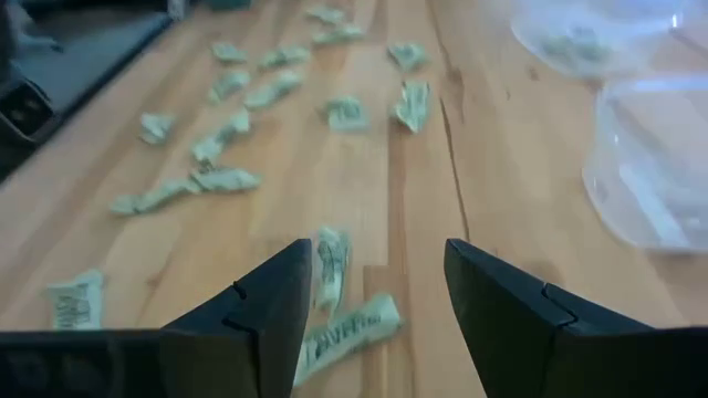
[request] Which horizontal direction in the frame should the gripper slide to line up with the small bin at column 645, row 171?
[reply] right
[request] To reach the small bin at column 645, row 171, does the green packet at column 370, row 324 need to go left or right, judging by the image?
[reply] right
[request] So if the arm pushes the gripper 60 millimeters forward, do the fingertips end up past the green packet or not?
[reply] yes
